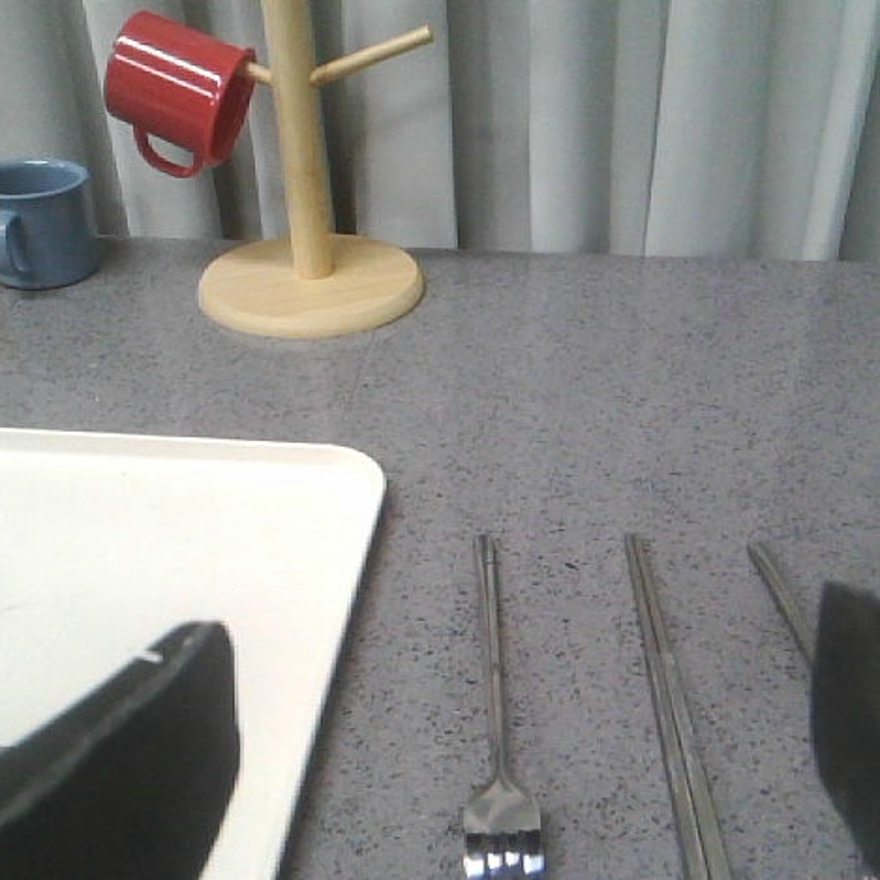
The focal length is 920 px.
- Moving the slim shiny metal utensil at <704, 858> which way, right or left, would make it more off-centre in the picture?
= right
- If this image were rotated a full 360 degrees, on which side of the slim shiny metal utensil at <704, 858> would the fork at <501, 817> be, left or right?
= left
